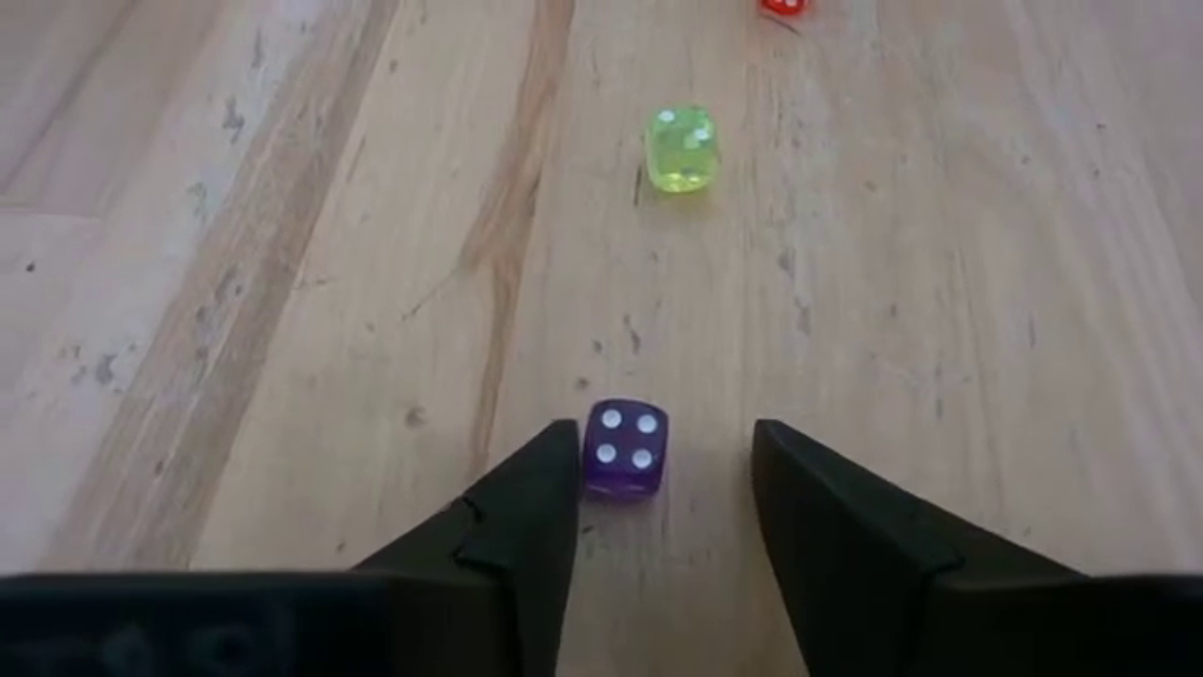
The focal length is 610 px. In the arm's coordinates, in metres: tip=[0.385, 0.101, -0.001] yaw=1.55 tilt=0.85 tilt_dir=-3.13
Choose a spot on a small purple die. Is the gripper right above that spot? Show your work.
Small purple die: at (624, 452)
Spot straight below the gripper: (663, 444)
Gap right in the image ≈ -0.007 m
Gap up in the image ≈ -0.003 m
Image right, in the arm's axes = (cos(yaw), sin(yaw)) = (cos(1.55), sin(1.55)) = (0.021, 1.000)
Image up, in the arm's axes = (-sin(yaw), cos(yaw)) = (-1.000, 0.021)
Move = gap right × image right + gap up × image up = -0.007 × (0.021, 1.000) + (-0.003) × (-1.000, 0.021) = (0.003, -0.007) m
Target = tip + move = (0.385, 0.101) + (0.003, -0.007) = (0.388, 0.094) m
Length of the move = √(0.003² + (-0.007)²) = 0.008 m
Lined up (within 0.02 m)? 0.008 < 0.02, so yes
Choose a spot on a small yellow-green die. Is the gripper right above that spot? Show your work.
Small yellow-green die: at (681, 145)
Spot straight below the gripper: (663, 444)
Gap right in the image ≈ 0.006 m
Gap up in the image ≈ 0.061 m
Image right, in the arm's axes = (cos(yaw), sin(yaw)) = (cos(1.55), sin(1.55)) = (0.021, 1.000)
Image up, in the arm's axes = (-sin(yaw), cos(yaw)) = (-1.000, 0.021)
Move = gap right × image right + gap up × image up = 0.006 × (0.021, 1.000) + 0.061 × (-1.000, 0.021) = (-0.061, 0.007) m
Target = tip + move = (0.385, 0.101) + (-0.061, 0.007) = (0.324, 0.108) m
Length of the move = √((-0.061)² + 0.007²) = 0.061 m
Lined up (within 0.02 m)? 0.061 ≥ 0.02, so no
